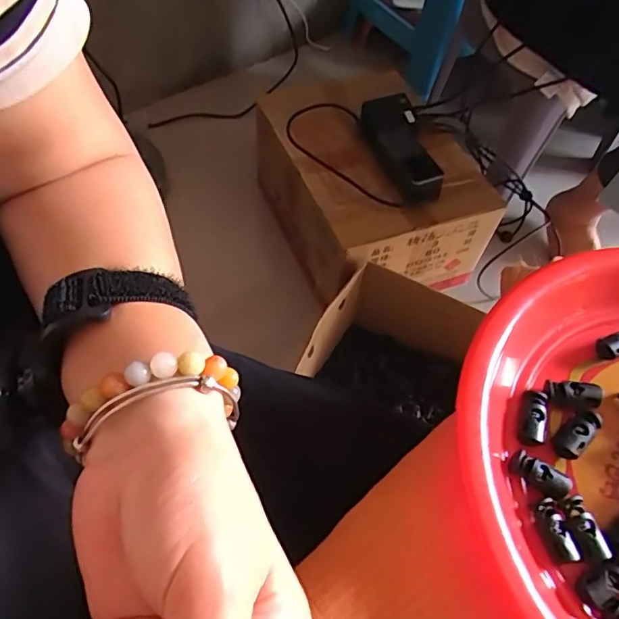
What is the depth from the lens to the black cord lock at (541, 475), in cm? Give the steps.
Opposite edges: (511, 458), (569, 494)
Actual size across the view: about 3.3 cm
Size in the image = sqrt((569 - 511)^2 + (494 - 458)^2) = 68 px
Focal length: about 510 px
Depth = focal length * actual size / size in the image = 510 * 3.3 / 68 = 24.8 cm
